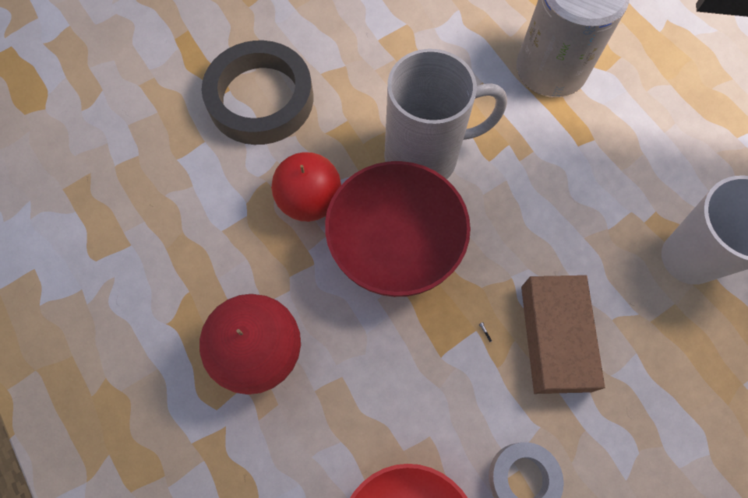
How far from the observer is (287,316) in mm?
453

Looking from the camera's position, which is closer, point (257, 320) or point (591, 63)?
point (257, 320)

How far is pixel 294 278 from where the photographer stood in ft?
1.709

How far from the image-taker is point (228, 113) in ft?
1.814

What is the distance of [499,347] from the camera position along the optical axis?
0.500 m

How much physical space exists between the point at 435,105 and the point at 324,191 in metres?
0.137

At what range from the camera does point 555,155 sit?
1.856 ft

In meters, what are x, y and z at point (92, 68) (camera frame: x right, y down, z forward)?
(-0.292, -0.188, 0.599)

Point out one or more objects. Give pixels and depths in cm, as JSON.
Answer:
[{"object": "cup", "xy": [700, 242], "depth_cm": 45.7}]

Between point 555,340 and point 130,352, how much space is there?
0.359m

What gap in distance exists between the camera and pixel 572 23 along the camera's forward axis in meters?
0.491

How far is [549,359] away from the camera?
1.523 ft

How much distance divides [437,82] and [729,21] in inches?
14.28

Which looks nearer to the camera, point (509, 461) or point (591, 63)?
point (509, 461)

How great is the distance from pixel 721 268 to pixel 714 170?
0.145 m

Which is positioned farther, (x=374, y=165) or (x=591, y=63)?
(x=591, y=63)

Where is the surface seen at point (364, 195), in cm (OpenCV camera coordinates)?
(-0.9, -4.8, 52.4)

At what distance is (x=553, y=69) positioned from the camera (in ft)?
1.795
